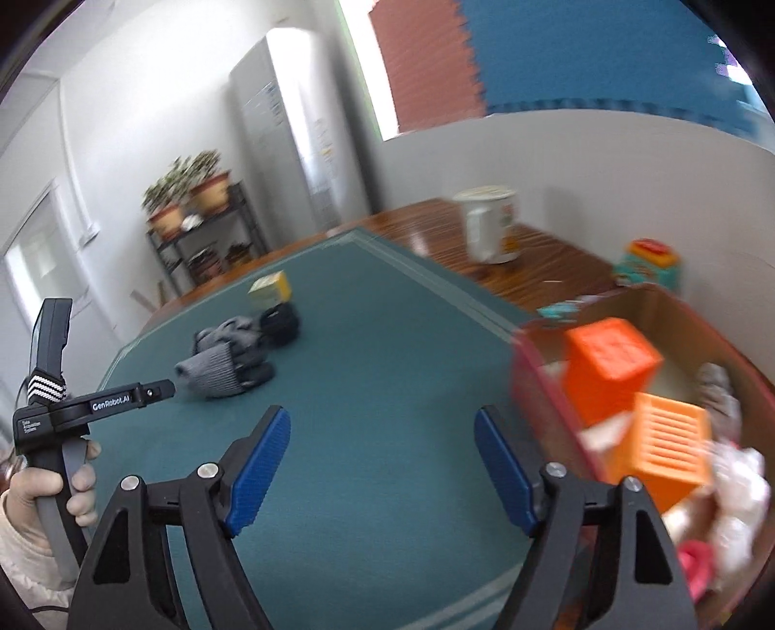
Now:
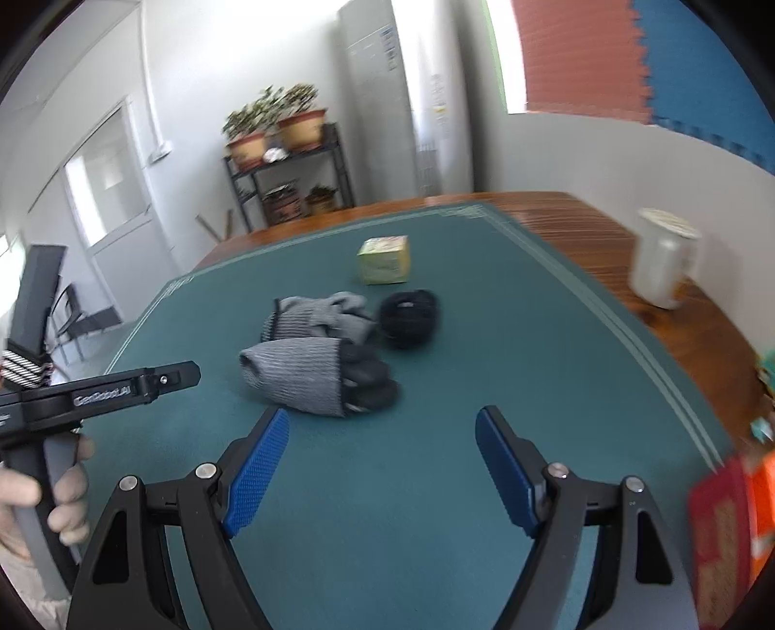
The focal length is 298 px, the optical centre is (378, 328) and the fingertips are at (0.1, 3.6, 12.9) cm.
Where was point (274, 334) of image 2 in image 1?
[196, 353]
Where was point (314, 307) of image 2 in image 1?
[216, 330]
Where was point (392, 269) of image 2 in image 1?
[274, 297]
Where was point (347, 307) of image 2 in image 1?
[238, 325]
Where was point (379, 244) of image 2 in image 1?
[263, 280]
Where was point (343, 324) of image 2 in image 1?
[236, 337]
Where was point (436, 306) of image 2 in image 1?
[294, 309]
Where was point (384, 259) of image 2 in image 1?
[267, 290]
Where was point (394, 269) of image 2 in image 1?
[275, 296]
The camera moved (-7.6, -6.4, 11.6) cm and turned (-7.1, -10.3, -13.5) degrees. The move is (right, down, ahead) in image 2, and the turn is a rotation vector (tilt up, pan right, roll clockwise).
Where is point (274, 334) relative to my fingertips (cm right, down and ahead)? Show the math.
Same point in image 1: (196, 353)
Lens distortion: large, but it has little effect on this depth
Corrected for the turn = (196, 353) rotated by (7.1, 10.3, 13.5) degrees = (265, 282)
Parallax in y = 282 - 334 = -52 px
Pixels from centre = 282 - 328 = -46 px
Depth = (focal length * move down - pixels from centre * move ahead) / parallax = (298 * (-6.4) - (-46) * 11.6) / (-52) = (-1907.2 - (-533.6)) / (-52) = -1373.6 / (-52) = 26.4 cm
Right of the camera ~ -9.6 cm
Down from the camera ~ 0.5 cm
Offset = (right, down, depth) - fingertips = (-9.6, 0.5, 26.4) - (0.1, 3.6, 12.9) = (-9.7, -3.1, 13.5) cm
Would the fingertips close on that exact spot? no
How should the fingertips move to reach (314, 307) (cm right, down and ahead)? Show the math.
Same point in image 1: (216, 330)
Lens distortion: too large to triangulate
Depth by eye ~ 24.2 cm
Right of the camera = (x - centre x) * depth / focal length = (314 - 378) * 24.2 / 298 = -5.2 cm
Down from the camera = (y - centre y) * depth / focal length = (307 - 328) * 24.2 / 298 = -1.7 cm
Offset = (right, down, depth) - fingertips = (-5.2, -1.7, 24.2) - (0.1, 3.6, 12.9) = (-5.3, -5.3, 11.3) cm
Would the fingertips close on that exact spot? no
